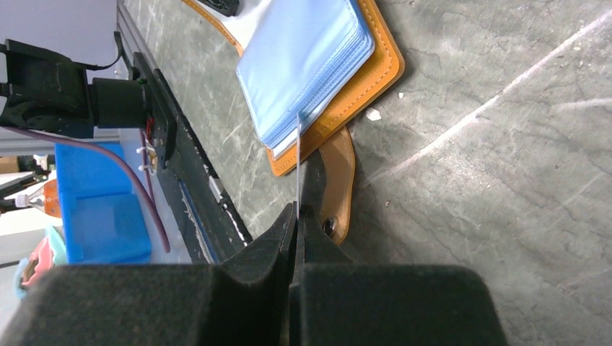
Question: The point at 103,202 is how far from the camera?
[A] 55.3 cm
[B] 533.8 cm
[C] 250.6 cm
[D] 117.7 cm
Answer: [A] 55.3 cm

Question: How far does the point at 501,46 lie from the point of view of this shot?
[A] 9.2 cm
[B] 26.8 cm
[C] 13.2 cm
[D] 18.8 cm
Answer: [A] 9.2 cm

Question: What's the z-distance of the point at 175,69 from the camera?
[A] 34.4 cm
[B] 50.6 cm
Answer: [A] 34.4 cm

Question: At what distance from the camera does the point at 515,18 appear?
[A] 8.9 cm
[B] 13.9 cm
Answer: [A] 8.9 cm

